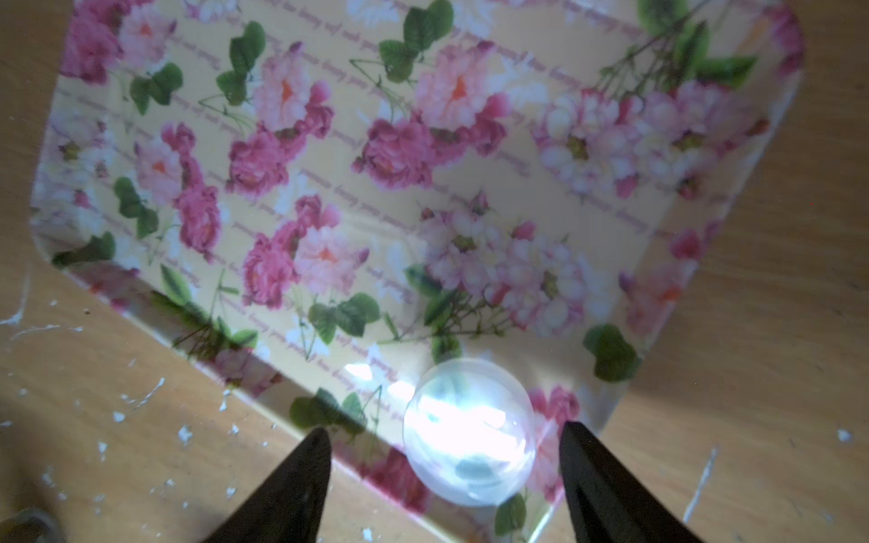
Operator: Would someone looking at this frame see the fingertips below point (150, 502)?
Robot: No.
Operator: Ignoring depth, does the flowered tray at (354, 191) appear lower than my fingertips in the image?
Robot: No.
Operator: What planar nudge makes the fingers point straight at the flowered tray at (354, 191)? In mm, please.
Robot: The move is 40 mm left and 56 mm up.
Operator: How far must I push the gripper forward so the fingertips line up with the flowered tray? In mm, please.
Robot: 74 mm in the pointing direction.
